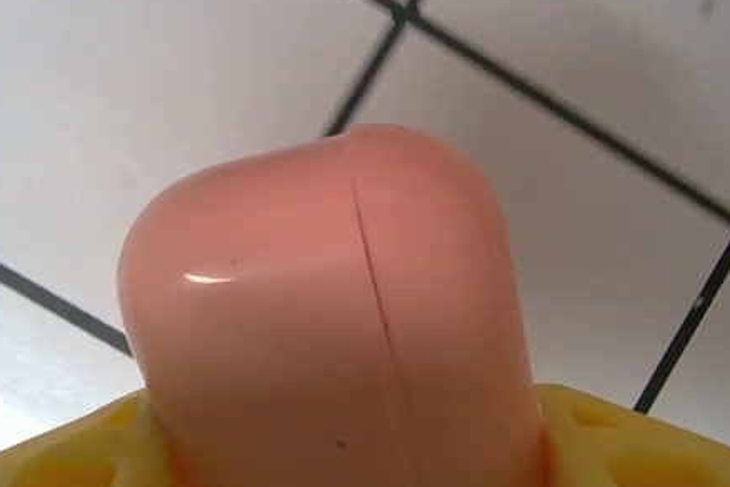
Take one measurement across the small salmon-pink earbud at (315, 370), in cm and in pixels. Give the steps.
True span ≈ 4.1 cm
Edge pixels: (152, 400), (521, 333)
Span in pixels = √((521 - 152)² + (400 - 333)²) = 375 px
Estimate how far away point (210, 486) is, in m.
0.07
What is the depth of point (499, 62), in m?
0.16
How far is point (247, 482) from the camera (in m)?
0.07
